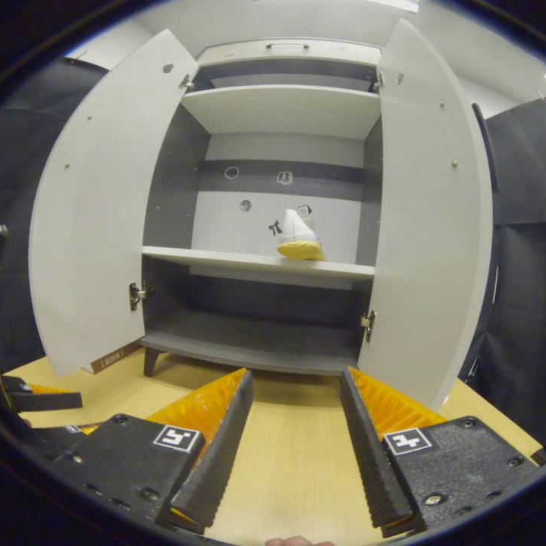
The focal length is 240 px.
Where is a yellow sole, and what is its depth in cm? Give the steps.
Position in the image: (299, 249)
Edge pixels: (277, 248), (321, 251)
Size in the image = sqrt((321 - 277)^2 + (251 - 248)^2) = 44 px
True size ≈ 7.1 cm
Depth = focal length * true size / size in the image = 240 * 7.1 / 44 = 38.7 cm
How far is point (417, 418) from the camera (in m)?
0.082
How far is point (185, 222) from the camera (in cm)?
61.5
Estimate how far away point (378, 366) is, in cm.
31.4
